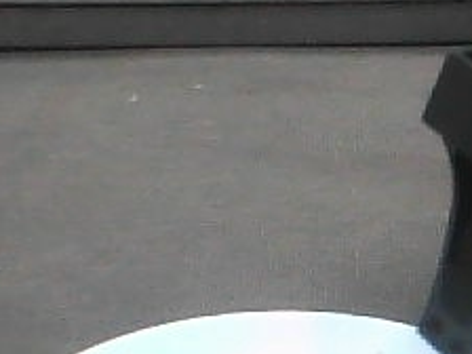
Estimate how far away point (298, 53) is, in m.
0.986
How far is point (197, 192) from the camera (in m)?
0.615
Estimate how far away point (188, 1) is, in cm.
100.0
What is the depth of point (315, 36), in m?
1.010
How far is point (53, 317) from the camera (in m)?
0.450
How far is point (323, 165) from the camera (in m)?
0.658
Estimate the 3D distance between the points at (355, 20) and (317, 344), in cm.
67.6
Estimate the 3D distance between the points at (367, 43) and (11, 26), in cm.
35.0
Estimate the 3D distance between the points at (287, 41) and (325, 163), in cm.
39.0
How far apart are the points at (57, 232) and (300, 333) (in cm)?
20.4
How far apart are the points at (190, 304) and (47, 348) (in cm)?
7.0
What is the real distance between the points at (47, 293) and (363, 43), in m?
0.625
